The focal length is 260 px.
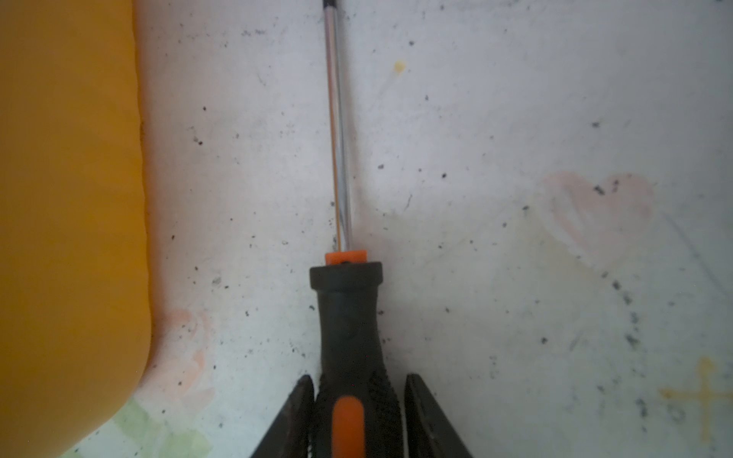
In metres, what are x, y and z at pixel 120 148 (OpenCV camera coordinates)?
(-0.090, -0.030, 0.097)

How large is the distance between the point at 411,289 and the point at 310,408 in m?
0.050

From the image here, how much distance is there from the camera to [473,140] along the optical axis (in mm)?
95

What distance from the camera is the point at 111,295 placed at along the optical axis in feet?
0.290

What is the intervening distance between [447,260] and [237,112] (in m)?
0.101

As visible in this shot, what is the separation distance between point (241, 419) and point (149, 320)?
2.11 inches

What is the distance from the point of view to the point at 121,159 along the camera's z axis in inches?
3.82

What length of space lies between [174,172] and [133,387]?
82mm

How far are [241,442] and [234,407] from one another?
1.4cm

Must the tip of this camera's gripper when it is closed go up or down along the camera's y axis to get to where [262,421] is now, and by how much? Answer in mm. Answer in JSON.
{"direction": "down", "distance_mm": 21}

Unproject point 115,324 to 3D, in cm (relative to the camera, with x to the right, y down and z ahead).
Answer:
(-8.5, 2.9, 8.9)

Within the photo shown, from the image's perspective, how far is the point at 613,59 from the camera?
0.089 m

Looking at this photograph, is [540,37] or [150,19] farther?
[150,19]

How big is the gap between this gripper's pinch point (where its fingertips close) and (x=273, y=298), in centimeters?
4.4

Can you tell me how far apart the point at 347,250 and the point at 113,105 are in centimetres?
10.1

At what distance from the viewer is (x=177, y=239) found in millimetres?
110

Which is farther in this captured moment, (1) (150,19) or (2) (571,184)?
(1) (150,19)

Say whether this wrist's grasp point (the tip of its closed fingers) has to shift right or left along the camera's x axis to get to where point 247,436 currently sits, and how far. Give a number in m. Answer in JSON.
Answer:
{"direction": "left", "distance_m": 0.045}

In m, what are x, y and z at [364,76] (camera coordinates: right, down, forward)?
(0.001, -0.058, 0.100)

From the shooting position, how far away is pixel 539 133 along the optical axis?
9.2 cm

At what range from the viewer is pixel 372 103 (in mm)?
100

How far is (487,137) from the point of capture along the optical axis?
0.094 metres

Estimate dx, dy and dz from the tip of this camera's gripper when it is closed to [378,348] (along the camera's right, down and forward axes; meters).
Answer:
(0.007, -0.016, -0.011)

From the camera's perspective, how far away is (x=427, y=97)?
0.318 feet
